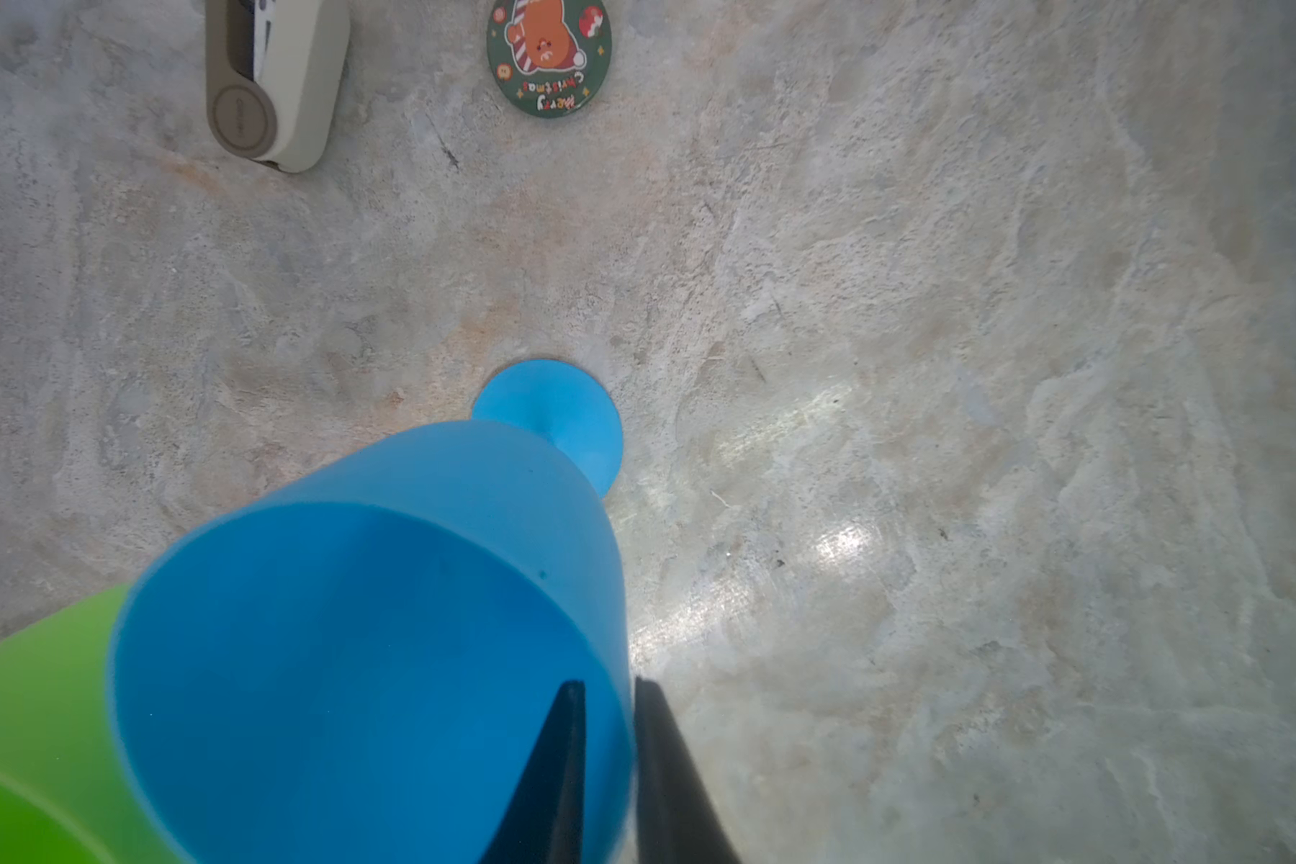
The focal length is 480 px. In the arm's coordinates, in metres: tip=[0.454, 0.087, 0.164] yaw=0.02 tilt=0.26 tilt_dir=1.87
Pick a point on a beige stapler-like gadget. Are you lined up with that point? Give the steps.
Beige stapler-like gadget: pixel (273, 43)
Going straight down, the gripper lands at: (624, 473)
Offset right in the image: about -0.131 m
Offset up in the image: about 0.164 m
Image right, in the arm's axes = (cos(yaw), sin(yaw)) = (cos(0.02), sin(0.02)) = (1.000, 0.020)
Image up, in the arm's axes = (-sin(yaw), cos(yaw)) = (-0.020, 1.000)
Move = offset right * image right + offset up * image up = -0.131 * (1.000, 0.020) + 0.164 * (-0.020, 1.000) = (-0.134, 0.161) m
New position = tip + move = (0.454, 0.087) + (-0.134, 0.161) = (0.320, 0.248) m
Length of the move = sqrt((-0.134)^2 + 0.161^2) = 0.209 m
Lined up (within 0.02 m)? 0.209 >= 0.02, so no
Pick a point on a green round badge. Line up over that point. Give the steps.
Green round badge: pixel (546, 37)
Going straight down, the gripper lands at: (624, 473)
Offset right in the image: about -0.032 m
Offset up in the image: about 0.171 m
Image right, in the arm's axes = (cos(yaw), sin(yaw)) = (cos(0.02), sin(0.02)) = (1.000, 0.020)
Image up, in the arm's axes = (-sin(yaw), cos(yaw)) = (-0.020, 1.000)
Move = offset right * image right + offset up * image up = -0.032 * (1.000, 0.020) + 0.171 * (-0.020, 1.000) = (-0.035, 0.170) m
New position = tip + move = (0.454, 0.087) + (-0.035, 0.170) = (0.419, 0.257) m
Length of the move = sqrt((-0.035)^2 + 0.170^2) = 0.174 m
Lined up already (within 0.02 m)? 0.174 >= 0.02, so no
